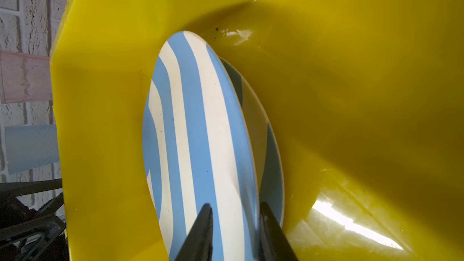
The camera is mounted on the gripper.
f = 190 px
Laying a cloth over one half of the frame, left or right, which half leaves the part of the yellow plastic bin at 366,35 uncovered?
left

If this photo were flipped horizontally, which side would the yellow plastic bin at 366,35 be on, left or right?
left

